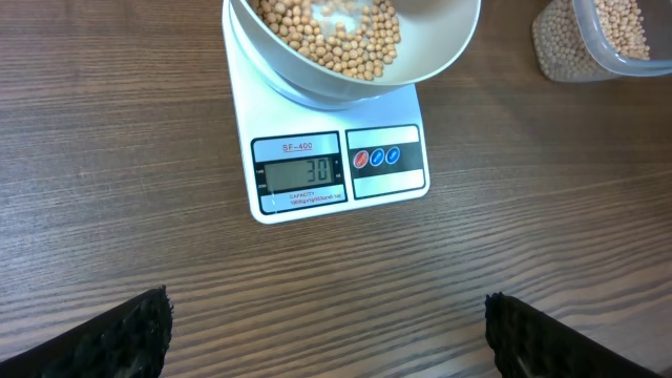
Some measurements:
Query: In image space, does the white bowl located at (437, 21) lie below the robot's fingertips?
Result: no
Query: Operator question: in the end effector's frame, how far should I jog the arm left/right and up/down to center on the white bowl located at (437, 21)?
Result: right: 2.9 inches, up: 2.9 inches
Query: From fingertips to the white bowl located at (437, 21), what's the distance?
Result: 9.0 inches
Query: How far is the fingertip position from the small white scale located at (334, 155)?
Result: 7.0 inches
